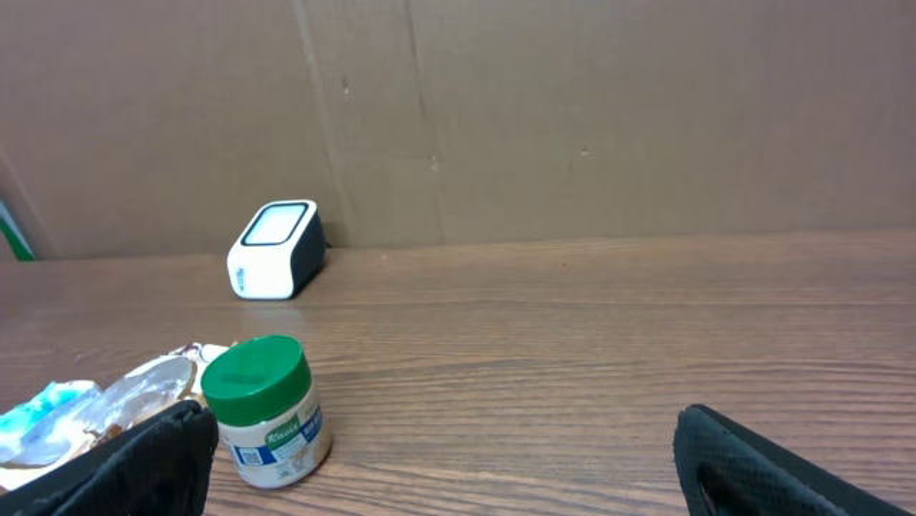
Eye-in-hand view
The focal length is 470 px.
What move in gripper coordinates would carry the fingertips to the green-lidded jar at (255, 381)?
left 12.5 centimeters, down 12.1 centimeters and forward 15.8 centimeters

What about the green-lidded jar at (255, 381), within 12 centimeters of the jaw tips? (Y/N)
N

